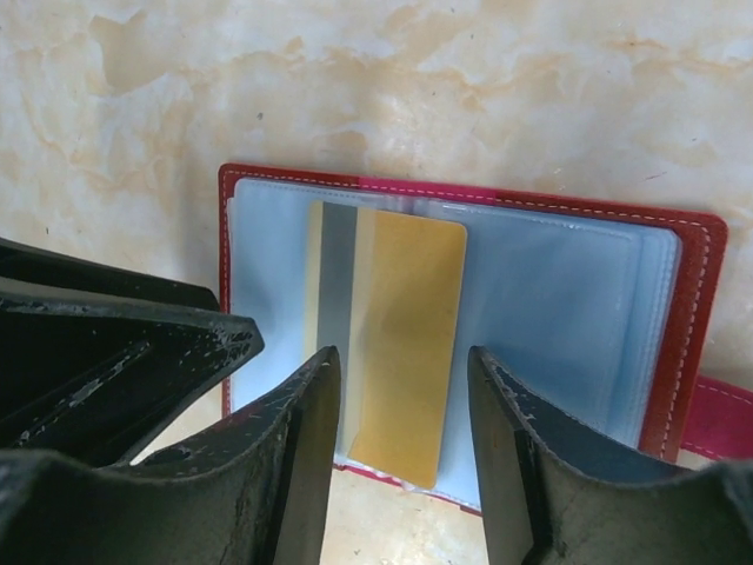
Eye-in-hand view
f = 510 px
From the jaws, how far left or right is the red cover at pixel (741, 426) in centimetres? Number only. Count left as positive.
-8.6
How far left or right should I steer the arm to line up with the yellow-gold credit card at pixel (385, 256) in centimetres? Number only. Positive means left.
0.6
How far ahead of your fingertips is the yellow-gold credit card, counting only the way the gripper faces in centimetres? Number only.
2.6
